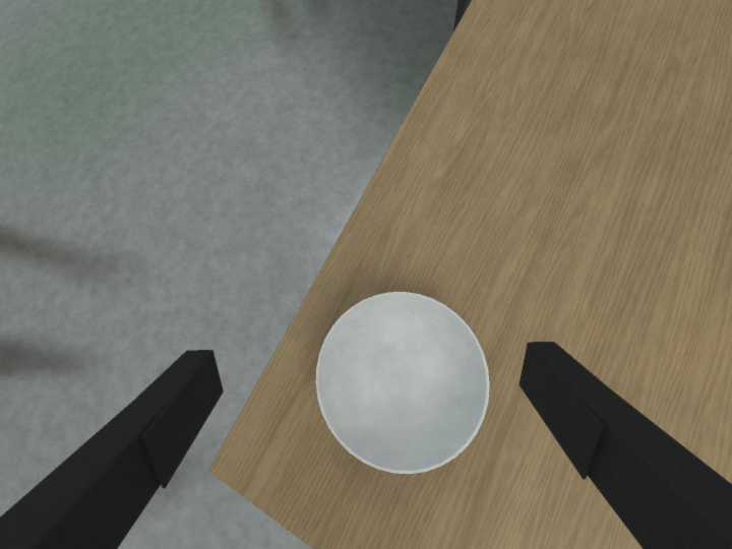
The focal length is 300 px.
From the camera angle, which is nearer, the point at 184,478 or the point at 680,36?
the point at 680,36

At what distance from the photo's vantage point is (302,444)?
0.372 metres

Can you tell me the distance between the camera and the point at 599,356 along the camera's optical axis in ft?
1.168

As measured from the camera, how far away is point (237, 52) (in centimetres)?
187.4

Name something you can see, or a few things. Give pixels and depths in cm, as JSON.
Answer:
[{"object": "bowl", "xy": [403, 382], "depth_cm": 37.2}]

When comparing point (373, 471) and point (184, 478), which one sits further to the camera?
point (184, 478)

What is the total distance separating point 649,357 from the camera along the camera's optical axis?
349mm

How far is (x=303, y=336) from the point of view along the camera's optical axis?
1.335 ft

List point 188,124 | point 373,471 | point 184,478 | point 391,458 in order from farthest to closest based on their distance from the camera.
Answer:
point 188,124
point 184,478
point 373,471
point 391,458

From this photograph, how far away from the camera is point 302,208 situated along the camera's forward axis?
60.33 inches

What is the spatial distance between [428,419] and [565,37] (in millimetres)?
611

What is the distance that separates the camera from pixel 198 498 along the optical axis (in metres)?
1.246

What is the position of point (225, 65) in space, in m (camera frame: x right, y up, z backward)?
(-0.872, 1.294, -1.858)

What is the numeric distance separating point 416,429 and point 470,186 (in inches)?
13.02

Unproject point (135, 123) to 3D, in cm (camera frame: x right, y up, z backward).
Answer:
(-140.4, 92.0, -182.9)

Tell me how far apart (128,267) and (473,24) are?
5.980 ft

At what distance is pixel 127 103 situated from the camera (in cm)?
188.2

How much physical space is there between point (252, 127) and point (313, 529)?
1863 mm
